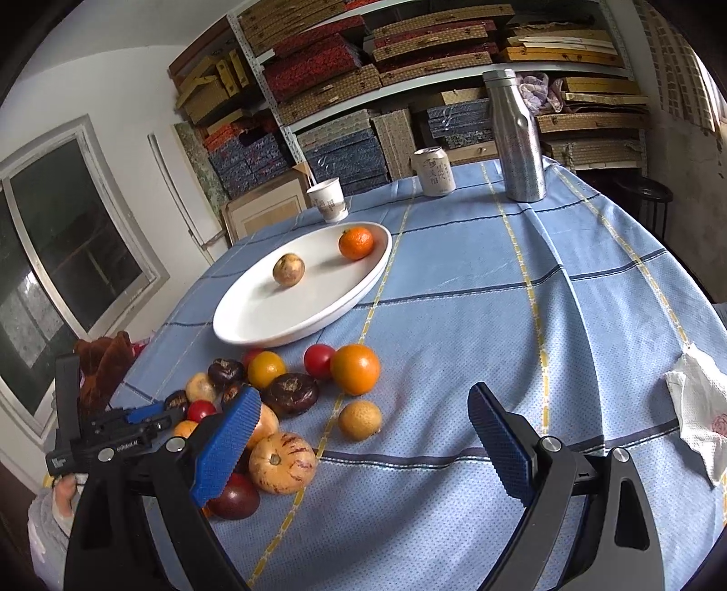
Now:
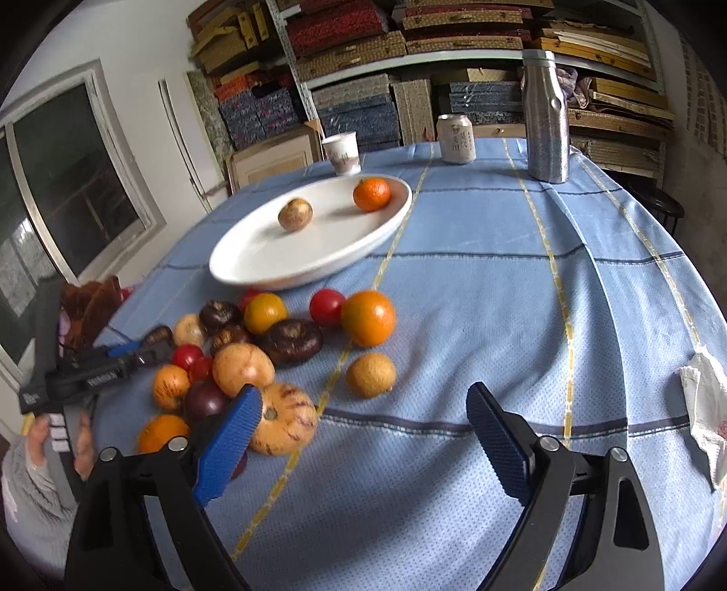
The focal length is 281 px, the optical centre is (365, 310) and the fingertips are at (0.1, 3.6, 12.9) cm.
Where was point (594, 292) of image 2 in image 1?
[570, 313]
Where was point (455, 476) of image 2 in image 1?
[433, 504]
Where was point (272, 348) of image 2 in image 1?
[273, 401]
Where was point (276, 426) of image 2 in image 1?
[280, 470]
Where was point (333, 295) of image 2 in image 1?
[324, 349]
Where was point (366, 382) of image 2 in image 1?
[354, 427]
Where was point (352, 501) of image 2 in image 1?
[350, 529]
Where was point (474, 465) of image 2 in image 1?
[450, 493]
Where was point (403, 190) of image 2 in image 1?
[384, 235]
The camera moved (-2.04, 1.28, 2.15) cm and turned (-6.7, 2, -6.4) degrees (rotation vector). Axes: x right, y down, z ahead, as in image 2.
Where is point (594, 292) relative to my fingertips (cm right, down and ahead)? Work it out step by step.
Match in image 1: (570, 313)
Lens distortion: too large to triangulate
Depth by eye: about 15.9 cm
Right of the camera: about 17.3 cm
Down from the camera: about -1.4 cm
From the fingertips = (right, down, depth) - fingertips = (17.3, -1.4, 15.9) - (0.1, 3.6, 12.9) = (17.2, -5.0, 3.0) cm
Between the fingers? no
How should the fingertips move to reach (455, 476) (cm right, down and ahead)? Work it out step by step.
Match in image 1: (433, 504)
Lens distortion: too large to triangulate
Depth by eye: about 11.4 cm
Right of the camera: about 4.4 cm
Down from the camera: about 8.1 cm
From the fingertips = (right, down, depth) - fingertips = (4.4, 8.1, 11.4) - (0.1, 3.6, 12.9) = (4.3, 4.5, -1.5) cm
Between the fingers? no
